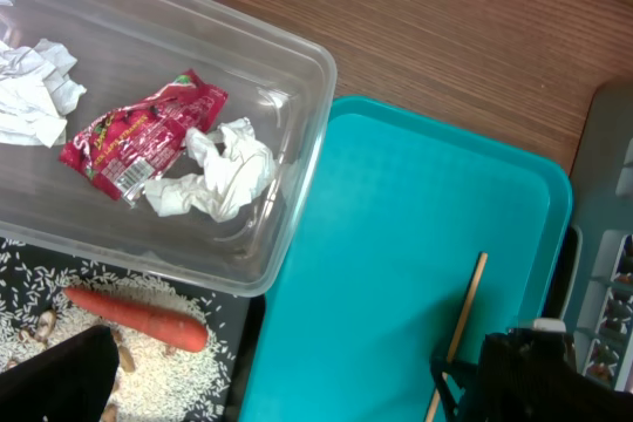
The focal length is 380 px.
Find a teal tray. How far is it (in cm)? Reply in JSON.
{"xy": [429, 195], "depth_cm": 39.8}
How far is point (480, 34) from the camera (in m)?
0.397
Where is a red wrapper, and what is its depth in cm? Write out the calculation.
Location: (127, 148)
Opposite edges: (90, 182), (199, 77)
Apparent size = √((199 - 90)² + (182 - 77)²) = 151 px
True size ≈ 12.4 cm
Distance from the camera = focal length × true size / apparent size = 380 × 12.4 / 151 = 31.2 cm
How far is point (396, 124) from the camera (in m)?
0.383
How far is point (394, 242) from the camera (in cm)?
39.5
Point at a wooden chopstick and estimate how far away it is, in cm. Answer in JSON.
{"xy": [483, 256], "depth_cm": 41.1}
